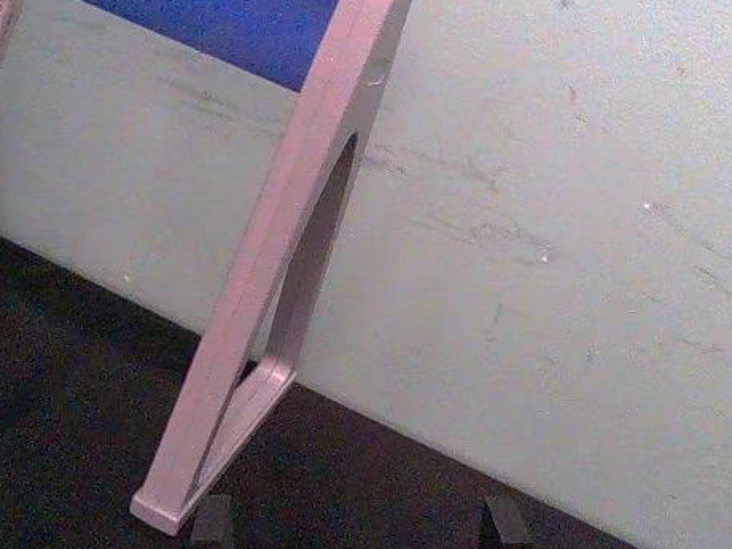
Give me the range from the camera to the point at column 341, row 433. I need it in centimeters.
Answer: 40.6 cm
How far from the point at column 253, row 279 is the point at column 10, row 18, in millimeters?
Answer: 154 mm
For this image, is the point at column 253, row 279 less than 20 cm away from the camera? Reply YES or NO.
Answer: NO
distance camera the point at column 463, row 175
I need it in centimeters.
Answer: 38.4 cm
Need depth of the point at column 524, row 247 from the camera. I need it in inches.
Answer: 15.3 in
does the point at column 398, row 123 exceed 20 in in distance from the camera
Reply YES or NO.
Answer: NO
